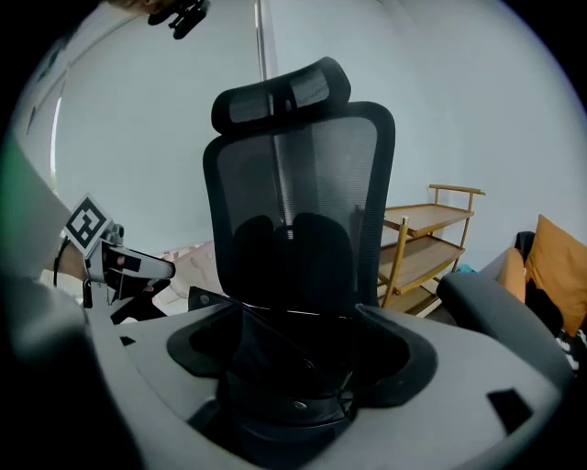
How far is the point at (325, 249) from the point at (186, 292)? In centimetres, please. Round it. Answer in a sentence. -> The distance separating the point at (325, 249) and the point at (186, 292) is roughly 70 centimetres.
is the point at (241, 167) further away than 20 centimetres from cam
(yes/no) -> yes
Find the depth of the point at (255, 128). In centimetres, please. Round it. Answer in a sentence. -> The estimated depth of the point at (255, 128) from the camera is 32 centimetres.
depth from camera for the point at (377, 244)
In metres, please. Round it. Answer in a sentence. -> The distance from the camera to the point at (377, 244) is 0.27 metres.
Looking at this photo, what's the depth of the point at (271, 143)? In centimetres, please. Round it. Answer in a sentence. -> In camera coordinates, the point at (271, 143) has a depth of 32 centimetres.
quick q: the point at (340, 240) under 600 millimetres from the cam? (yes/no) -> yes
